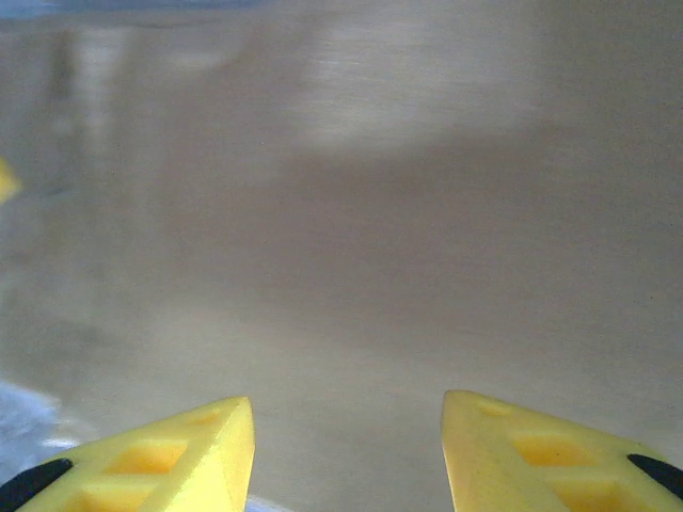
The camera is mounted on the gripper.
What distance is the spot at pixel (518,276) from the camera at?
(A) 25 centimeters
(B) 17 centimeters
B
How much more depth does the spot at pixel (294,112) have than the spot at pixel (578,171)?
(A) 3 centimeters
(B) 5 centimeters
B
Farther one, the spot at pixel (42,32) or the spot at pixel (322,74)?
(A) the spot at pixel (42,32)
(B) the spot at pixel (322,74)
A
